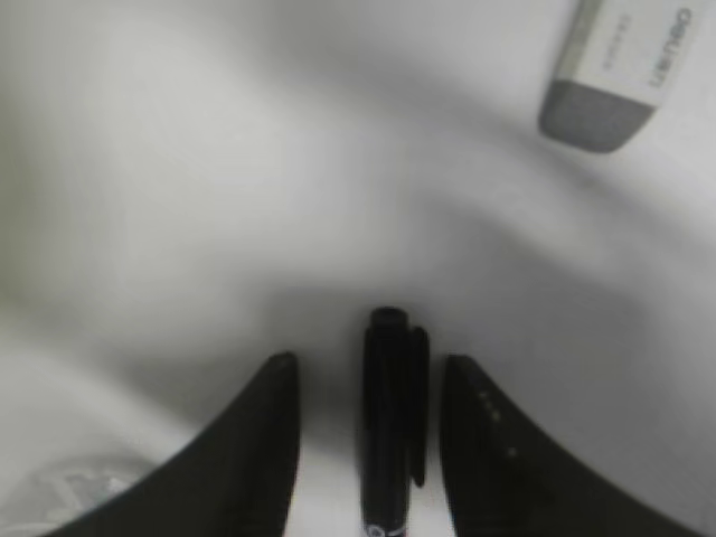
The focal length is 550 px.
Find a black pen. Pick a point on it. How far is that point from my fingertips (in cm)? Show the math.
Where the fingertips would meet: at (369, 392), depth ≈ 12.0 cm
Black pen: at (396, 351), depth ≈ 11.4 cm
Ahead = object depth - fingertip depth = 11.4 - 12.0 = -0.6 cm
Right of the fingertips ≈ 0.5 cm
Down from the fingertips ≈ -1.0 cm
Total distance = √(ahead² + right² + down²) = √((-0.6)² + 0.5² + (-1.0)²) = 1.3 cm
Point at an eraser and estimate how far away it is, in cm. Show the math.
Pixel: (624, 53)
Opposite edges: (567, 45), (671, 84)
Size in pixels = √((671 - 567)² + (84 - 45)²) = 111 px
Real size ≈ 1.8 cm
Depth = focal length × real size / size in pixels = 550 × 1.8 / 111 = 8.9 cm
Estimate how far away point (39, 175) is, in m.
0.111
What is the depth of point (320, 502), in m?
0.137
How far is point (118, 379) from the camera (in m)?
0.126
